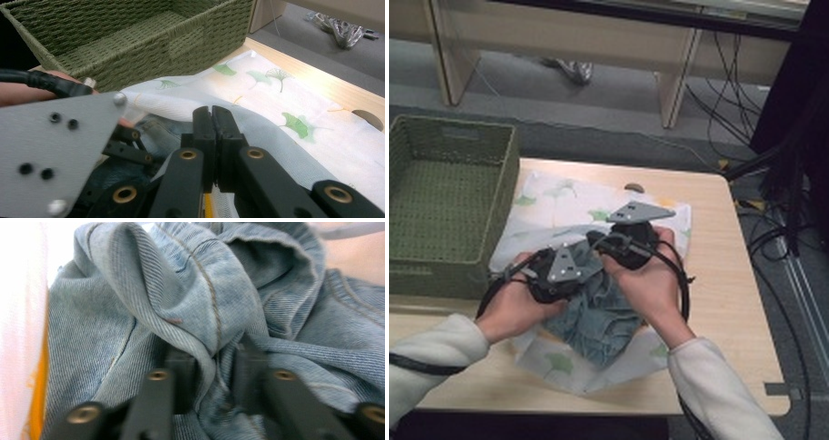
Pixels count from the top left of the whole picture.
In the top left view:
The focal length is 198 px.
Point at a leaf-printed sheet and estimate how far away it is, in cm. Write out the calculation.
Position in the image: (290, 123)
Edge pixels: (282, 114), (307, 134)
Size in pixels = √((307 - 282)² + (134 - 114)²) = 32 px
Real size ≈ 4.9 cm
Distance from the camera = focal length × real size / size in pixels = 198 × 4.9 / 32 = 30.3 cm
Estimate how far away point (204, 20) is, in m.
0.32
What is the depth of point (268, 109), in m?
0.34
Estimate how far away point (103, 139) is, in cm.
9.1
